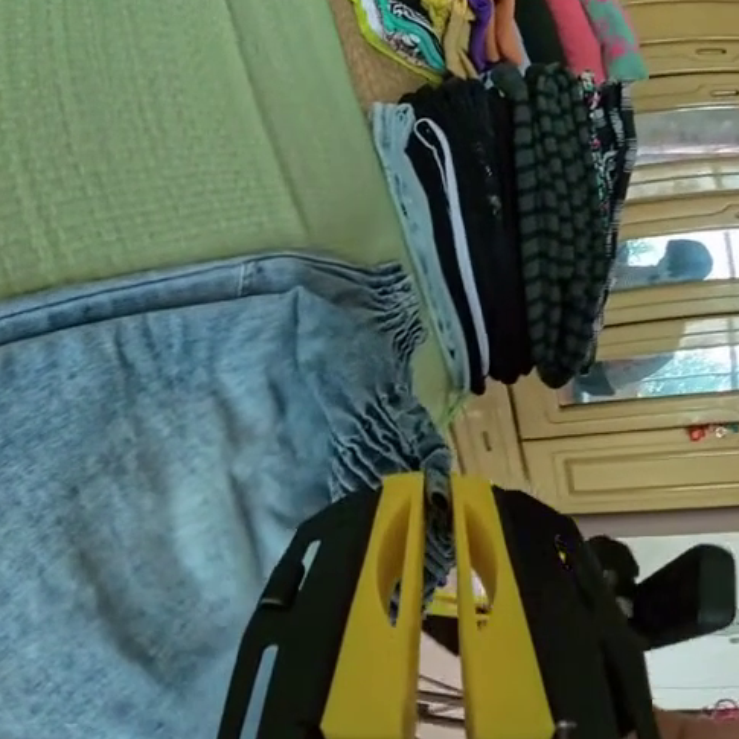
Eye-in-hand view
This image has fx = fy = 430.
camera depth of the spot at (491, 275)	0.53 metres
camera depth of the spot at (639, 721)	0.04 metres
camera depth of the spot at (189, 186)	0.28 metres
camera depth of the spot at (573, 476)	1.39 metres
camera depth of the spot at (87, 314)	0.19 metres
